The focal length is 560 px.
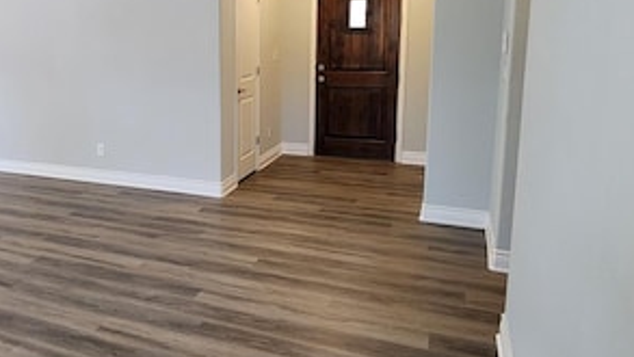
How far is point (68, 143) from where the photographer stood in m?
5.39

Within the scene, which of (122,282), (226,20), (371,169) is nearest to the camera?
(122,282)

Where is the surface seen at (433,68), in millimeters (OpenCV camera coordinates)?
(839, -879, 4636)

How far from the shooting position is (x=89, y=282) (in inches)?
131

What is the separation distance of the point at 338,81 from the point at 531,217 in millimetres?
4767

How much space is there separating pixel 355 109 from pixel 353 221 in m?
2.43

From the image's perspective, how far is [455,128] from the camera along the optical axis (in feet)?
15.5

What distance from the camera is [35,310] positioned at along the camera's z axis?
2.94 metres

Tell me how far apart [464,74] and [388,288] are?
6.11ft

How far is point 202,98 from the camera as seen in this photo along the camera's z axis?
195 inches

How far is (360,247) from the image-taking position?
421cm

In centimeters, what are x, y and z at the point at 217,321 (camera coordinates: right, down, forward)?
(-56, 76, 305)

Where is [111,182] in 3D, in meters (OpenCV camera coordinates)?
(-2.08, 0.05, 5.36)

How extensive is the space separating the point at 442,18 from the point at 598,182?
11.1ft

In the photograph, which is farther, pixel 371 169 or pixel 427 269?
pixel 371 169

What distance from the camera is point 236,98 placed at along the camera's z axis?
5.33 m

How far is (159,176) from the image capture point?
526 centimetres

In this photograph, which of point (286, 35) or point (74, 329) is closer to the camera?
point (74, 329)

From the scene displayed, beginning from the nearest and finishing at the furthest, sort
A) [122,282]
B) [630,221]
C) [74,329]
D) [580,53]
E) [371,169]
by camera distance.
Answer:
[630,221] < [580,53] < [74,329] < [122,282] < [371,169]

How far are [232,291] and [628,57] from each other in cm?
261

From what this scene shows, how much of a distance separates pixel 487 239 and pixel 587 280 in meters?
3.06

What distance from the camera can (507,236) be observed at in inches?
154

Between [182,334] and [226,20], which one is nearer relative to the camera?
[182,334]
